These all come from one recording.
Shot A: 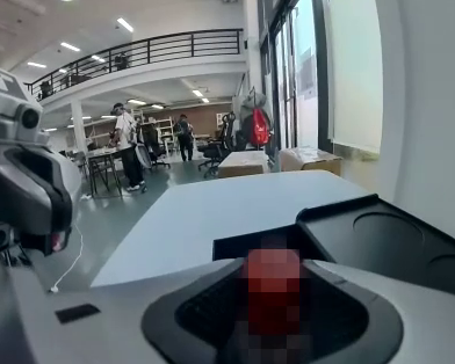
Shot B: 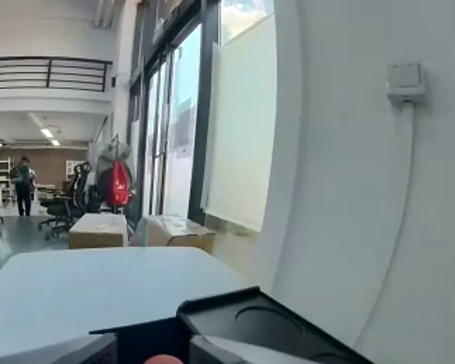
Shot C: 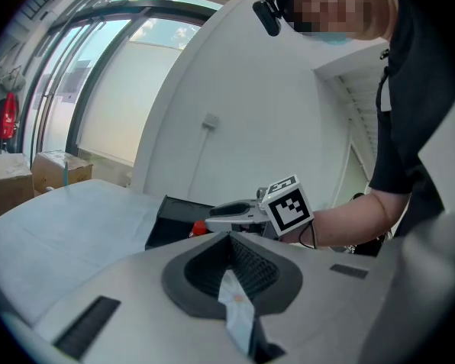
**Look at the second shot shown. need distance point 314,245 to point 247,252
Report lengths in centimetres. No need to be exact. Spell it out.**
Eighty-five centimetres.

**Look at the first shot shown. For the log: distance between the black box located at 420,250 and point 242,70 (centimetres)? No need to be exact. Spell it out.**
Five hundred twelve centimetres.

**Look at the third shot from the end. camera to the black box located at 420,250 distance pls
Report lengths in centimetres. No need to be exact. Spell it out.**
Ten centimetres.

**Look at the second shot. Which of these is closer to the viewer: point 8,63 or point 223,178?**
Point 223,178.

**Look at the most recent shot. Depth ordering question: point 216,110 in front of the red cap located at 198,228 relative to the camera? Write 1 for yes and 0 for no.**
0

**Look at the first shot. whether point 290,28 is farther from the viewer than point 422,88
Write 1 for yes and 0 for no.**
1

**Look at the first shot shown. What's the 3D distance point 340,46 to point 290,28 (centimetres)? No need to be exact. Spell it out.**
One hundred eighteen centimetres.

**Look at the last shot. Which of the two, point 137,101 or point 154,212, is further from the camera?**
Point 137,101.

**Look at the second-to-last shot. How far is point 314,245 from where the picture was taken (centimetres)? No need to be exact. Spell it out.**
Fifty-eight centimetres.

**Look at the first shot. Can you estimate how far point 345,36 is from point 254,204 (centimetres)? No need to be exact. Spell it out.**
One hundred forty-two centimetres.

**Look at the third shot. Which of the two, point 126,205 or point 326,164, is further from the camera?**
Point 326,164.

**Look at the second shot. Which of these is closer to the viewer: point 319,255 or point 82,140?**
Point 319,255.

